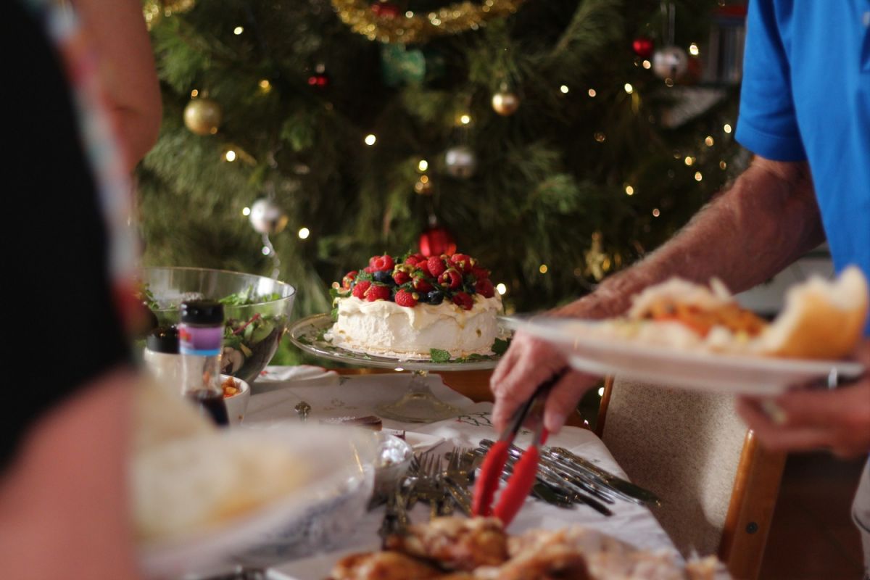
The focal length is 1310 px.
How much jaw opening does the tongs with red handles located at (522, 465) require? My estimate is 0.06 m.
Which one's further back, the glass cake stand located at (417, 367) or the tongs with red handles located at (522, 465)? The glass cake stand is further.
